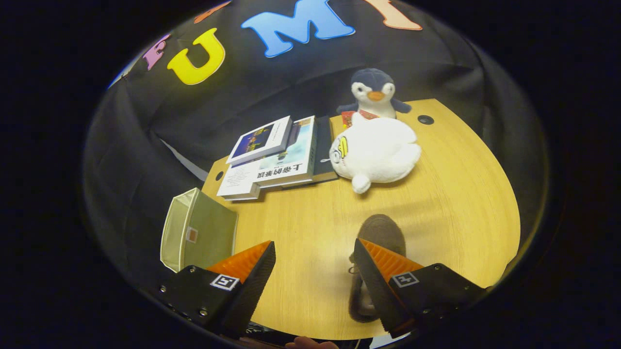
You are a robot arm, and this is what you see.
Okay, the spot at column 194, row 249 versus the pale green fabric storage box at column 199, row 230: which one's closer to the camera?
spot at column 194, row 249

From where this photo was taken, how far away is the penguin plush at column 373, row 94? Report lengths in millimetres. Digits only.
267

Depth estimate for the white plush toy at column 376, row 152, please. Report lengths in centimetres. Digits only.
26.9

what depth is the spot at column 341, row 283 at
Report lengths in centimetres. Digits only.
24.4

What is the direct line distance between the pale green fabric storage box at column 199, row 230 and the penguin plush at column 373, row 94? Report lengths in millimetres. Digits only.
534

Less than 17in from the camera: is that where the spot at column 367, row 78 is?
Yes.

